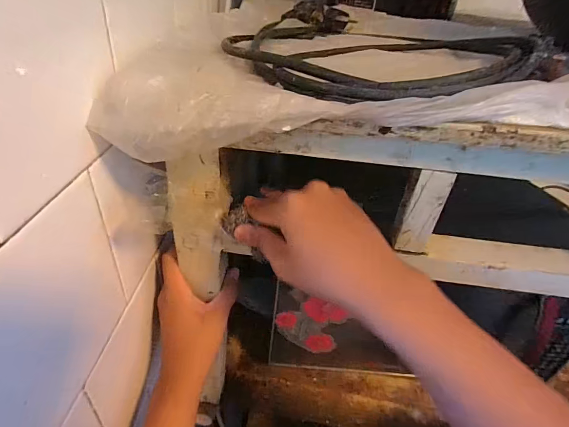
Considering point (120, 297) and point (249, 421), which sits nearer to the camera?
point (120, 297)

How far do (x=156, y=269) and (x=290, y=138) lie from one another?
0.755ft

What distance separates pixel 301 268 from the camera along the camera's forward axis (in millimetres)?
257

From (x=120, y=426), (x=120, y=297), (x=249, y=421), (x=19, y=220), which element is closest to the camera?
(x=19, y=220)

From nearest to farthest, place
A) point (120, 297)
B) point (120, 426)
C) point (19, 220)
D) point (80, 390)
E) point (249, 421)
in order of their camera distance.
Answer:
point (19, 220) < point (80, 390) < point (120, 297) < point (120, 426) < point (249, 421)

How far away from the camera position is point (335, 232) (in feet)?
0.817

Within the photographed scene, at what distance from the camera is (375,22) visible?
46.6 cm

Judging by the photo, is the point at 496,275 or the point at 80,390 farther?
the point at 496,275

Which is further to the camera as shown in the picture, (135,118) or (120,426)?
(120,426)

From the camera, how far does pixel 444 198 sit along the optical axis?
0.953ft

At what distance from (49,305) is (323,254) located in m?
0.184

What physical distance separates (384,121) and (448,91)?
0.044m

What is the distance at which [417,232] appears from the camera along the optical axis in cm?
31.1

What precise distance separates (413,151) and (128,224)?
25.1cm

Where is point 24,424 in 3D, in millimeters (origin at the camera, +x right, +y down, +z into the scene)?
(-160, 129, 209)

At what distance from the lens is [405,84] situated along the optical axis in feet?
0.769

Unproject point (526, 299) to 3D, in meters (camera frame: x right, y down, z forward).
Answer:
(0.308, 0.109, 0.469)

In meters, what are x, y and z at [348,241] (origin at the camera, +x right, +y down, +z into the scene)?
(0.044, 0.019, 0.247)

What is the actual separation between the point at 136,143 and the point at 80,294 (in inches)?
4.75

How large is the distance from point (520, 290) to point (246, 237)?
0.835ft

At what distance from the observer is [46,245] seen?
21.0 centimetres

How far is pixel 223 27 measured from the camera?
36.2 centimetres

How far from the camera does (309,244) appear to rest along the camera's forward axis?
253mm
